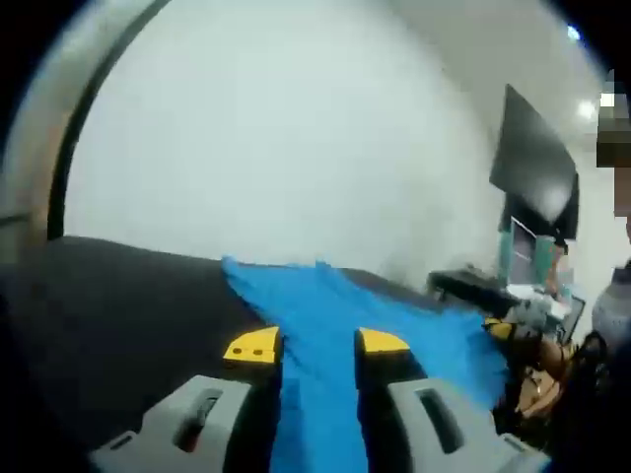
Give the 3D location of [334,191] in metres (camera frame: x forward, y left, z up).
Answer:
(0.764, -0.057, 0.167)

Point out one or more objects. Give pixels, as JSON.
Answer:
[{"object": "dark table", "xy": [119, 316]}]

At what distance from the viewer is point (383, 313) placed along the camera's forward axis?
42.8 cm

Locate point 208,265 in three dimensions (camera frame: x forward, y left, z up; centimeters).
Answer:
(50.5, 30.0, -7.9)

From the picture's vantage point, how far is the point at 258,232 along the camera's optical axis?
2.123 ft

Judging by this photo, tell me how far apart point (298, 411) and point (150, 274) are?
1.297 ft

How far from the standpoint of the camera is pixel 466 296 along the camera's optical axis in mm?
1043

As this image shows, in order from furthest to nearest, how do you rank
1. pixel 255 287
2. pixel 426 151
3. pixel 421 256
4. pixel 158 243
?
pixel 421 256
pixel 426 151
pixel 158 243
pixel 255 287

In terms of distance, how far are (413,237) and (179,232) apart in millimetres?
1106

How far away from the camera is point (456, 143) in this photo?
1212 millimetres

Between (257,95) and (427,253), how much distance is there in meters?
1.260

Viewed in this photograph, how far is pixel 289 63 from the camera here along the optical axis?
0.552 m

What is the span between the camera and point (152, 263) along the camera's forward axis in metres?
0.383

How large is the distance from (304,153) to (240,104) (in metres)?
0.275

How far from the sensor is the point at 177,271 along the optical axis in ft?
1.314

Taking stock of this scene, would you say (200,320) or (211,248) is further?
(211,248)

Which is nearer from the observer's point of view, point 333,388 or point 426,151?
point 333,388

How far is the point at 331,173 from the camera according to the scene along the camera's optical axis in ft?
2.433
